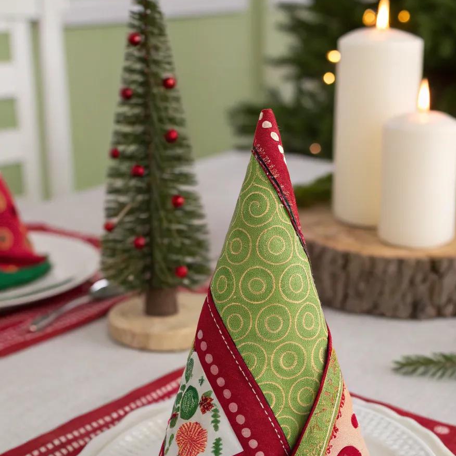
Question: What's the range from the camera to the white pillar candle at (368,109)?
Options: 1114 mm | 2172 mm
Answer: 1114 mm

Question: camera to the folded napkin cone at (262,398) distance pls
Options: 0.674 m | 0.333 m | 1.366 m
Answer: 0.674 m

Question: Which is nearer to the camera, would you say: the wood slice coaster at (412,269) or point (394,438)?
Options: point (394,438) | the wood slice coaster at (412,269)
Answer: point (394,438)

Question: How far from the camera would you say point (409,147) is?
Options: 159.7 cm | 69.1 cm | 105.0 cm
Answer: 105.0 cm

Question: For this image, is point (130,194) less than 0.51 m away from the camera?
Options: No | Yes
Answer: No

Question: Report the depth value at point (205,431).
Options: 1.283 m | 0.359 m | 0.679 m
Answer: 0.679 m

